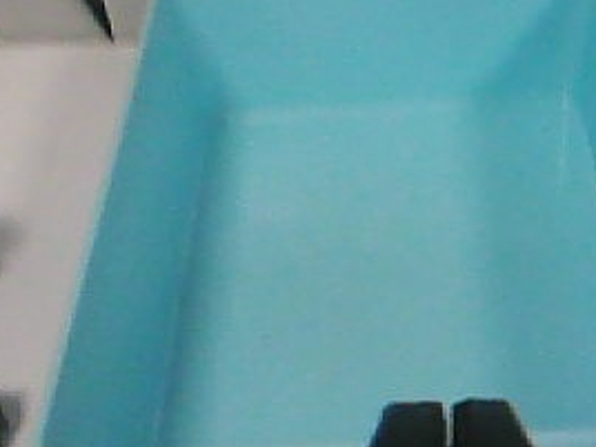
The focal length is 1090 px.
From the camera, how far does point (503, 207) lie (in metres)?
0.561

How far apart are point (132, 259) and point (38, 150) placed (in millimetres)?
186

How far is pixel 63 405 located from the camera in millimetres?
394

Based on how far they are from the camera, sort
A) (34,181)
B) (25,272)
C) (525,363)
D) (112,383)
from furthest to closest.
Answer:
(34,181), (25,272), (525,363), (112,383)

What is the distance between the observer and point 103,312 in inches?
17.46

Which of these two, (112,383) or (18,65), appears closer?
(112,383)

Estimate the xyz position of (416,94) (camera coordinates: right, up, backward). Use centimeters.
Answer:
(6.8, 7.4, -62.2)

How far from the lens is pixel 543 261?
531mm

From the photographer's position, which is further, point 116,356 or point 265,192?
point 265,192

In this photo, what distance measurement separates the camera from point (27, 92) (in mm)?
684

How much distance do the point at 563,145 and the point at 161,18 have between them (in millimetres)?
222

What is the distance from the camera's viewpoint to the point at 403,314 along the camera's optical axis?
20.43 inches

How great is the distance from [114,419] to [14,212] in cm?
20.4

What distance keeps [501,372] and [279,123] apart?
8.44 inches

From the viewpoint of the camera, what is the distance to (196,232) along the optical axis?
574 millimetres

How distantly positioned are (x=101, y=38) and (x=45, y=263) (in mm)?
188

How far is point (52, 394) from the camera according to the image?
15.24 inches

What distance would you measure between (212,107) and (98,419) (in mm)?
244

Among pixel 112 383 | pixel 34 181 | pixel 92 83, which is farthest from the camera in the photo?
pixel 92 83

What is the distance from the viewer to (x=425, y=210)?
567mm

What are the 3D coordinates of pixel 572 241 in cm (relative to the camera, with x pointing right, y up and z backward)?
(13.7, -0.9, -53.8)

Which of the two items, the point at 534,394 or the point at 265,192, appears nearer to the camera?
the point at 534,394

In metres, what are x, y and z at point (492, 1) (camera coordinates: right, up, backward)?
(0.103, 0.119, -0.575)
